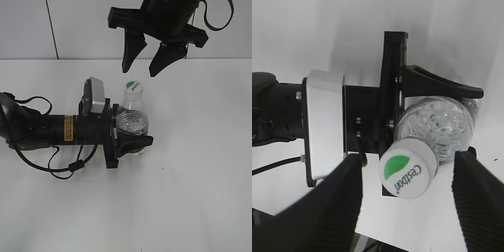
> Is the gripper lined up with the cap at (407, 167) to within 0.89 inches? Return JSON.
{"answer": true}
